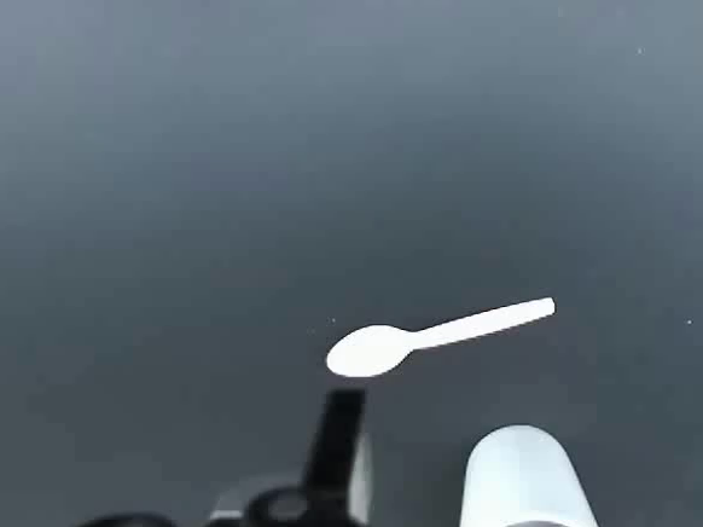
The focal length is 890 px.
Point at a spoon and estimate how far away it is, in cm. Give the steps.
Position in the image: (437, 335)
Edges: (328, 365), (514, 303)
Apparent size = √((514 - 328)² + (365 - 303)²) = 196 px
True size ≈ 12.5 cm
Depth = focal length · true size / apparent size = 890 · 12.5 / 196 = 56.8 cm
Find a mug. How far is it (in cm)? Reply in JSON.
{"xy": [521, 493], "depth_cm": 48.8}
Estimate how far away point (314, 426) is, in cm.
58.8
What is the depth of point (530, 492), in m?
0.491
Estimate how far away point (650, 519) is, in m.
0.607
